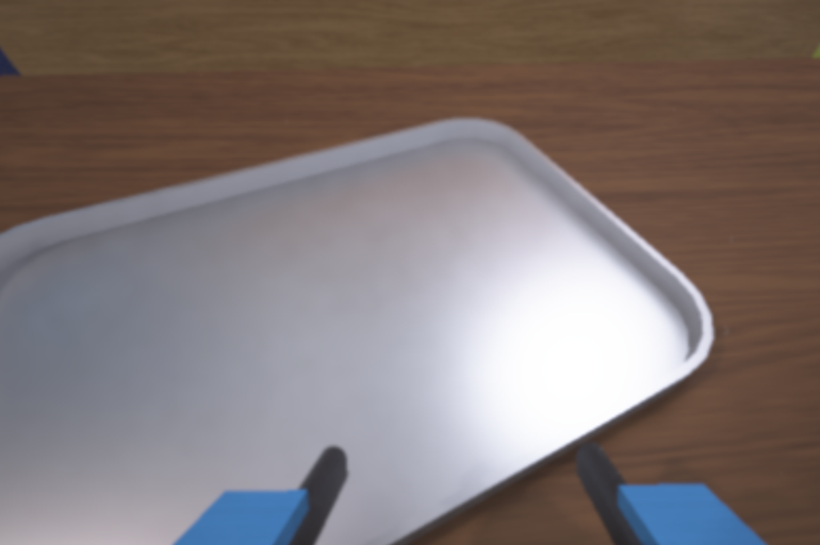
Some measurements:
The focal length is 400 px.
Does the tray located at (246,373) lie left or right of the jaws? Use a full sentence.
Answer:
With the gripper as reference, the tray located at (246,373) sits to the left.
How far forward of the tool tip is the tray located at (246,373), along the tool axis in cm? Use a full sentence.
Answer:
Projected onto the approach axis, the distance from the fingertips to the tray located at (246,373) comes to 6.7 cm.
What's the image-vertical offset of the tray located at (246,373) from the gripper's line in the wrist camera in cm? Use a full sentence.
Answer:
To line the gripper up with the tray located at (246,373) in its own frame, it must move 0.3 cm up.
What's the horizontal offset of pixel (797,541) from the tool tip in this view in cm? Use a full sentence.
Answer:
Taken left-right from the claw, pixel (797,541) is located 11.9 cm to the right.
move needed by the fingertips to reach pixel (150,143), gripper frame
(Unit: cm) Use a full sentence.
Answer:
I can touch pixel (150,143) with my fingertips by moving 22.3 cm to the left, 13.3 cm up and 19.8 cm forward.
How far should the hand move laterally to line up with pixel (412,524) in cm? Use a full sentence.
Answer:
With respect to the gripper tips, the lateral displacement of pixel (412,524) is 1.5 cm to the left.
